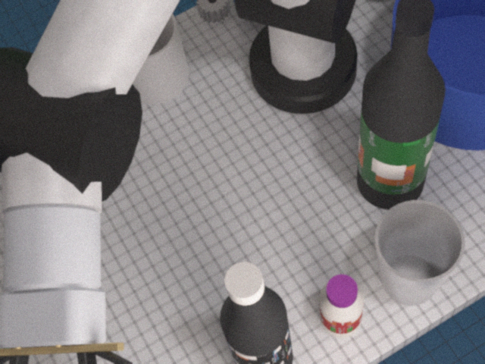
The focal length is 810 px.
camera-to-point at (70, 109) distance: 58.9 cm
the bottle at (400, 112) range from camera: 73.2 cm
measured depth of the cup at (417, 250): 86.3 cm
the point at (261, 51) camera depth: 97.6 cm
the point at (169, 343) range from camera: 85.8 cm
